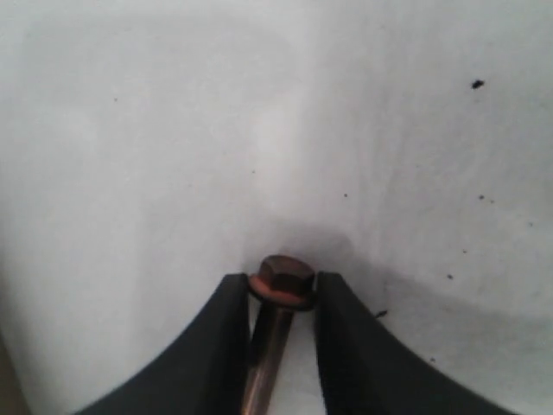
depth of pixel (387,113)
Its depth is about 12.6 centimetres.
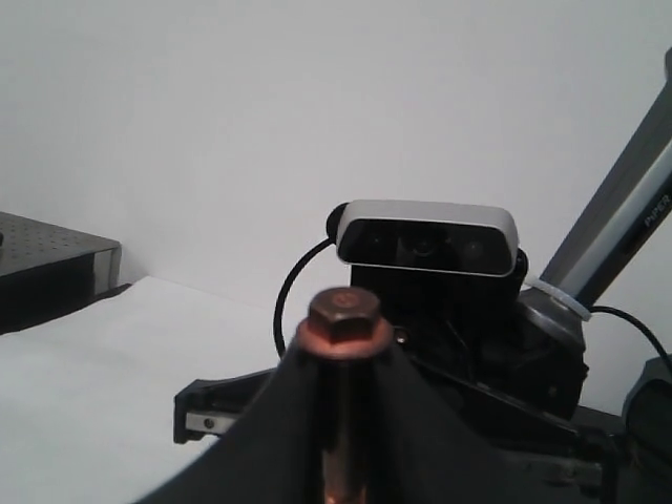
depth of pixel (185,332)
Its depth is about 70.0 centimetres.
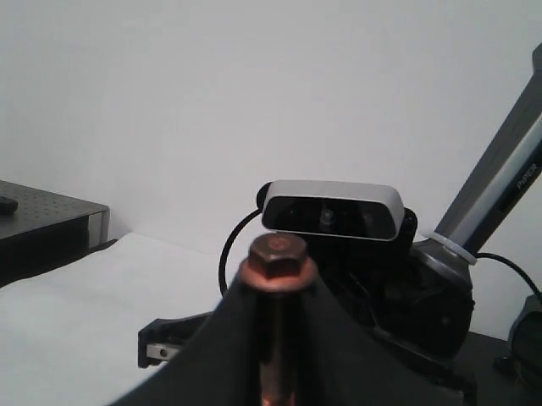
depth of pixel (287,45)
Its depth is about 75.7 centimetres.
